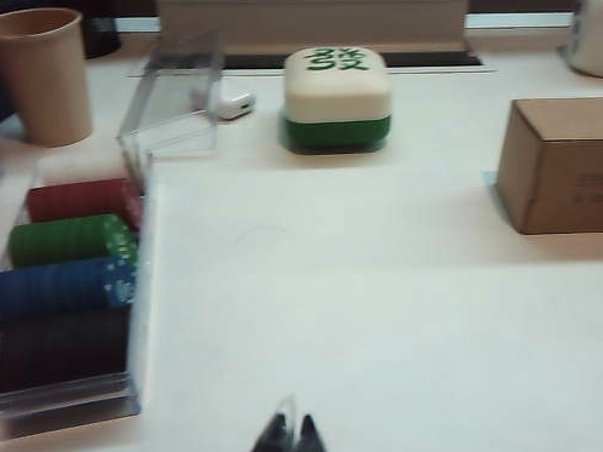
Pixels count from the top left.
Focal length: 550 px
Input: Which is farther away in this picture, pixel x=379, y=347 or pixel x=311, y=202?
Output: Pixel x=311, y=202
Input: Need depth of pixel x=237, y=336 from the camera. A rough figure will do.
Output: 0.29 meters
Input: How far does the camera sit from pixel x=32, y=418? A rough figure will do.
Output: 0.26 meters
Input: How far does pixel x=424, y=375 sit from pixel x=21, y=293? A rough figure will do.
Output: 0.19 meters
